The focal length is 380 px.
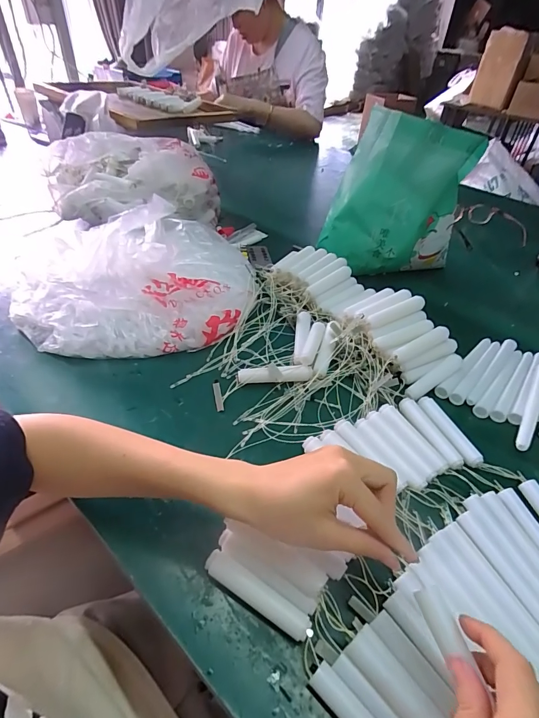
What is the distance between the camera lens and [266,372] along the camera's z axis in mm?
463

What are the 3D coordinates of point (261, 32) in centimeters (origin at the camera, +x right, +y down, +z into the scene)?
(-2.6, -106.8, 125.1)

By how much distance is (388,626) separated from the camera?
27.8 cm

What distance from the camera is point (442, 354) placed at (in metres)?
0.489

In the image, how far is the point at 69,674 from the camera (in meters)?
0.372

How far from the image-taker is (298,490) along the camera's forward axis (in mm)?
260

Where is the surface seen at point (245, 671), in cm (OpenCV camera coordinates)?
(-1.7, 21.6, 26.4)

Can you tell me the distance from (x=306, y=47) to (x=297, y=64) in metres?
0.052

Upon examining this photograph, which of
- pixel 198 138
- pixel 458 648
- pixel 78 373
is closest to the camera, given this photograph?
pixel 458 648

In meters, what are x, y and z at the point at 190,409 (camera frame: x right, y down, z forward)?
(-0.090, 0.057, 0.437)

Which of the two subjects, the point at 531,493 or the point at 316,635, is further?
the point at 531,493

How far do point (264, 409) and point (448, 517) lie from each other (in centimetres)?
21.1

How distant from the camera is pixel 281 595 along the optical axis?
0.935ft

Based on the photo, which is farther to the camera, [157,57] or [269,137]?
[269,137]

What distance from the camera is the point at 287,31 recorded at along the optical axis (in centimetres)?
121.0

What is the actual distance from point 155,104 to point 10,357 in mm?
846

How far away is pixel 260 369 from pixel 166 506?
18.8 centimetres

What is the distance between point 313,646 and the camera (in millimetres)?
272

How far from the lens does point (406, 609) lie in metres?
0.286

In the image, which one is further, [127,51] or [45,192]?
[45,192]

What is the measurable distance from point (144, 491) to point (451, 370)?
1.261 feet

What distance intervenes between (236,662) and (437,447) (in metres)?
0.264

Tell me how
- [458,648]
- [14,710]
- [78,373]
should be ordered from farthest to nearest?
[78,373]
[14,710]
[458,648]
